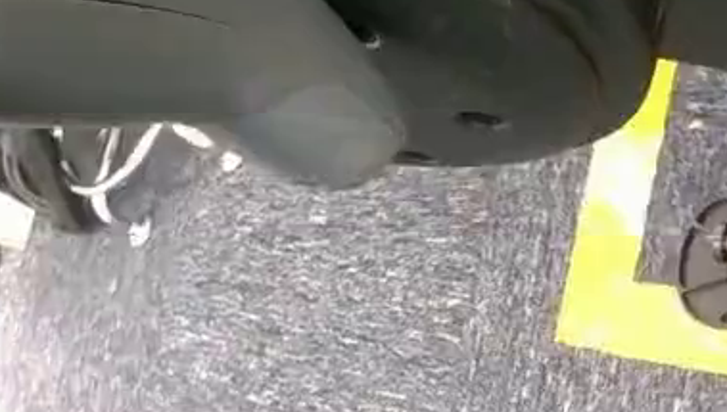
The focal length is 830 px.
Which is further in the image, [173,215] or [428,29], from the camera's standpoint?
[173,215]

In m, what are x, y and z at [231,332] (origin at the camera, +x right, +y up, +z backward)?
(-0.083, -0.080, -0.522)

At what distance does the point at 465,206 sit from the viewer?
16.55 inches

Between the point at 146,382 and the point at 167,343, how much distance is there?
0.105 feet

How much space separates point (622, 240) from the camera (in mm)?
360

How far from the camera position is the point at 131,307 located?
2.007ft

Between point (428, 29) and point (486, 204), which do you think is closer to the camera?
point (428, 29)

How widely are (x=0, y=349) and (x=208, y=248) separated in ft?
1.007

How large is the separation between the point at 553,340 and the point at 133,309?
1.157 feet

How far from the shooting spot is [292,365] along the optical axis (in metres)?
0.475

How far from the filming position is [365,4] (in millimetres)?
91

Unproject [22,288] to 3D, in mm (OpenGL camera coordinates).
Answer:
(-305, -75, -753)

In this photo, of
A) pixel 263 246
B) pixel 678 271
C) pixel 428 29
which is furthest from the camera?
pixel 263 246

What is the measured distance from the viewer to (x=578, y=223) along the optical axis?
376 millimetres

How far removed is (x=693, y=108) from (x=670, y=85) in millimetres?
17

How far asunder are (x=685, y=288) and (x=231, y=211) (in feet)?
1.027

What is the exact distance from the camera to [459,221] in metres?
0.420

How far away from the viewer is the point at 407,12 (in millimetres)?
91

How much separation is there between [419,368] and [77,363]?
0.346m

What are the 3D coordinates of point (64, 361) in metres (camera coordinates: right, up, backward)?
(-0.237, -0.124, -0.661)

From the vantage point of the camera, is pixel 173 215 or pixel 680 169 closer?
pixel 680 169

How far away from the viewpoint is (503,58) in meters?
0.096

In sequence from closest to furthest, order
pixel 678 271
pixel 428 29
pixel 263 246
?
pixel 428 29
pixel 678 271
pixel 263 246
